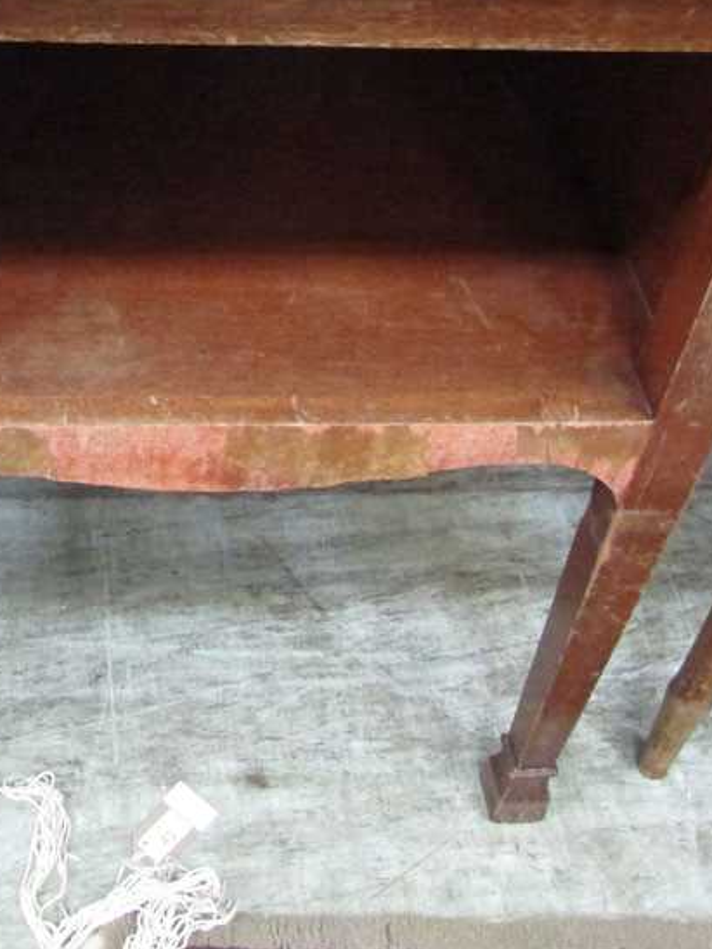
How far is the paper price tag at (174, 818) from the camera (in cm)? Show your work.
Edge pixels: (189, 786), (134, 860)
Actual size ≈ 7.7 cm
Apparent size = √((189 − 134)² + (860 − 786)²) = 92 px
Focal length ≈ 1420 px
Depth = focal length × actual size / apparent size = 1420 × 7.7 / 92 = 118.8 cm
